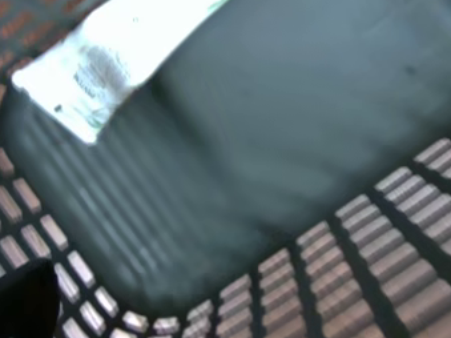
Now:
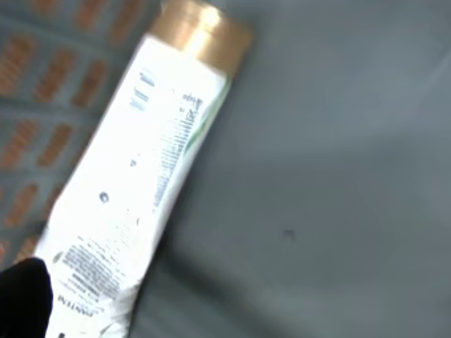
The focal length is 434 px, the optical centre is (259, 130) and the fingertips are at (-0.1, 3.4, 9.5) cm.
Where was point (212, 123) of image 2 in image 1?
[228, 0]
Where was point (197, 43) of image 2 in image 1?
out of view
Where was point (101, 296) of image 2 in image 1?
[107, 85]
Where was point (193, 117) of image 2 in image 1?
out of view
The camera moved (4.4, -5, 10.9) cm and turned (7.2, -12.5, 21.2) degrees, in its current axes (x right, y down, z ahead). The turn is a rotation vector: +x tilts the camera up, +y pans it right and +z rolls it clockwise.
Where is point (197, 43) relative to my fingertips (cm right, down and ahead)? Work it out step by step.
In image 1: out of view, so can't triangulate
Depth by eye ~ 20.0 cm
Right of the camera = (x - centre x) * depth / focal length = (197 - 259) * 20.0 / 434 = -2.9 cm
Down from the camera = (y - centre y) * depth / focal length = (43 - 130) * 20.0 / 434 = -4.0 cm
Offset = (right, down, depth) - fingertips = (-2.9, -4.0, 20.0) - (-0.1, 3.4, 9.5) = (-2.8, -7.4, 10.5) cm
Between the fingers? no
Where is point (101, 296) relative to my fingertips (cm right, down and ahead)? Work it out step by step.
In image 1: (107, 85)
Lens distortion: small
Without the rotation = (107, 85) rotated by (-7.2, 12.5, -21.2) degrees = (209, 178)
Shift in y = 178 - 296 = -118 px
Pixels from centre = 178 - 130 = 48 px
Depth = (focal length * move down - pixels from centre * move ahead) / shift = (434 * (-5) - 48 * 10.9) / (-118) = (-2170 - 523.2) / (-118) = -2693.2 / (-118) = 22.8 cm
Right of the camera = (x - centre x) * depth / focal length = (101 - 259) * 22.8 / 434 = -8.3 cm
Down from the camera = (y - centre y) * depth / focal length = (296 - 130) * 22.8 / 434 = 8.7 cm
Offset = (right, down, depth) - fingertips = (-8.3, 8.7, 22.8) - (-0.1, 3.4, 9.5) = (-8.2, 5.3, 13.3) cm
Between the fingers? no
